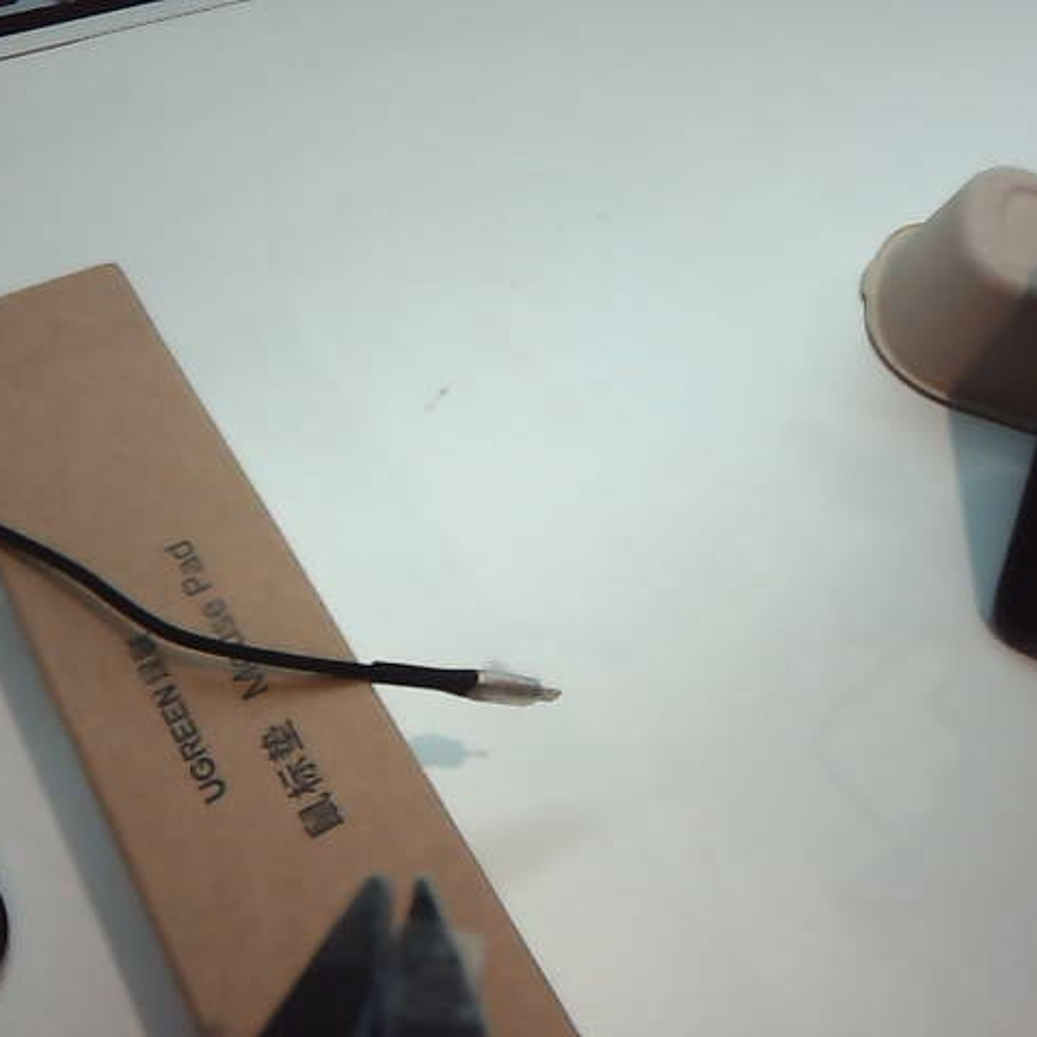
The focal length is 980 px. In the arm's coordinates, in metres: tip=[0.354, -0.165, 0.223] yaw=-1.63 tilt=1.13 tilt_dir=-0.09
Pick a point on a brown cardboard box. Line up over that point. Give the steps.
Brown cardboard box: at (256, 789)
Where the gripper would land: below the image
Gap right in the image ≈ -0.036 m
Gap up in the image ≈ 0.055 m
Image right, in the arm's axes = (cos(yaw), sin(yaw)) = (cos(-1.63), sin(-1.63)) = (-0.059, -0.998)
Image up, in the arm's axes = (-sin(yaw), cos(yaw)) = (0.998, -0.059)
Move = gap right * image right + gap up * image up = -0.036 * (-0.059, -0.998) + 0.055 * (0.998, -0.059) = (0.057, 0.033) m
New position = tip + move = (0.354, -0.165) + (0.057, 0.033) = (0.411, -0.132) m
Length of the move = sqrt(0.057^2 + 0.033^2) = 0.066 m
Already lined up (within 0.02 m)? 0.066 >= 0.02, so no
